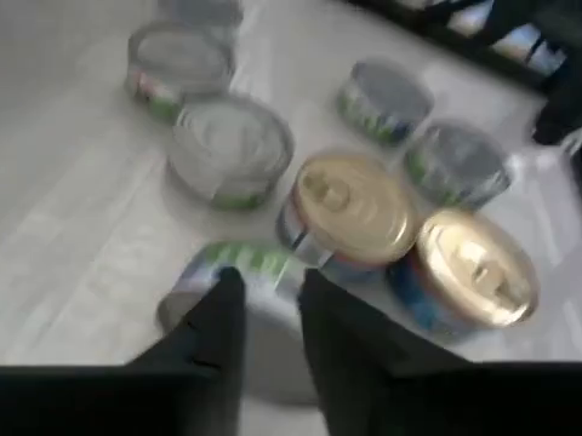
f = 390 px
Should the camera swing right or left to carry the gold lid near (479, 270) away from the centre of the view?
Left
If the robot was trying to centre the gold lid, did its aim overshoot to the left?
Yes
